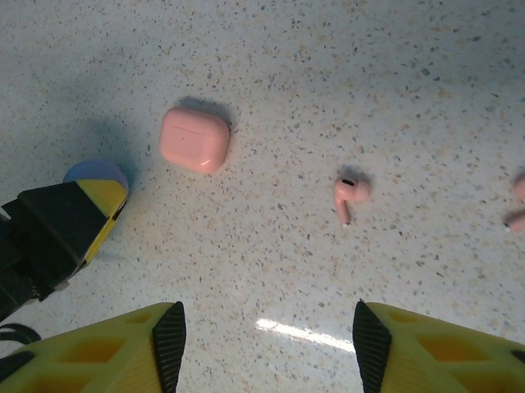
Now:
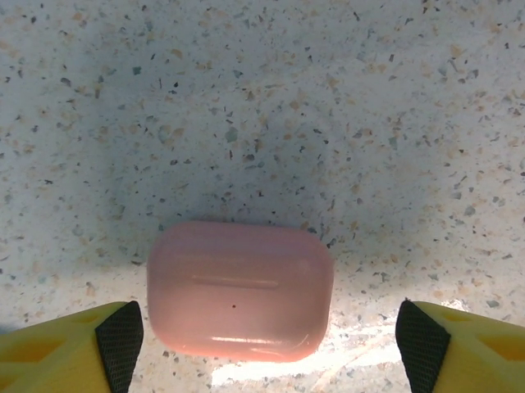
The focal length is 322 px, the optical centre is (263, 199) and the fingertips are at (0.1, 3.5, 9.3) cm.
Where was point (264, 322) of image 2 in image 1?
[191, 148]
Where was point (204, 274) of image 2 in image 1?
[176, 123]
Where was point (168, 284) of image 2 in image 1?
[166, 126]
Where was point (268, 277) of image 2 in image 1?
[195, 129]
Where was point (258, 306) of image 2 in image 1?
[190, 140]
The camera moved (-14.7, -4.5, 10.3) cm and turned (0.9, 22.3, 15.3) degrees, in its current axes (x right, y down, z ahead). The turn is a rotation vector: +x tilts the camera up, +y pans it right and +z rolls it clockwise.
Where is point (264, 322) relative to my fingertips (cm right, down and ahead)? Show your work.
In image 1: (191, 148)
Lens distortion: small
Without the rotation = (191, 148) rotated by (-0.9, -22.3, -15.3) degrees = (27, 188)
Parallax in x = 27 - 264 = -237 px
Pixels from centre = 27 - 263 = -236 px
Depth = (focal length * move right - pixels from centre * move ahead) / parallax = (322 * (-14.7) - (-236) * 10.3) / (-237) = (-4733.4 - (-2430.8)) / (-237) = -2302.6 / (-237) = 9.7 cm
Right of the camera = (x - centre x) * depth / focal length = (264 - 263) * 9.7 / 322 = 0.0 cm
Down from the camera = (y - centre y) * depth / focal length = (322 - 199) * 9.7 / 322 = 3.7 cm
Offset = (right, down, depth) - fingertips = (0.0, 3.7, 9.7) - (0.1, 3.5, 9.3) = (-0.1, 0.2, 0.4) cm
Between the fingers? yes
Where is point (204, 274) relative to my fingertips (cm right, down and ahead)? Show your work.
In image 1: (176, 123)
Lens distortion: small
Without the rotation = (176, 123) rotated by (-0.9, -22.3, -15.3) degrees = (-4, 162)
Parallax in x = -4 - 204 = -208 px
Pixels from centre = -4 - 263 = -267 px
Depth = (focal length * move right - pixels from centre * move ahead) / parallax = (322 * (-14.7) - (-267) * 10.3) / (-208) = (-4733.4 - (-2750.1)) / (-208) = -1983.3 / (-208) = 9.5 cm
Right of the camera = (x - centre x) * depth / focal length = (204 - 263) * 9.5 / 322 = -1.7 cm
Down from the camera = (y - centre y) * depth / focal length = (274 - 199) * 9.5 / 322 = 2.2 cm
Offset = (right, down, depth) - fingertips = (-1.7, 2.2, 9.5) - (0.1, 3.5, 9.3) = (-1.8, -1.3, 0.2) cm
Between the fingers? maybe
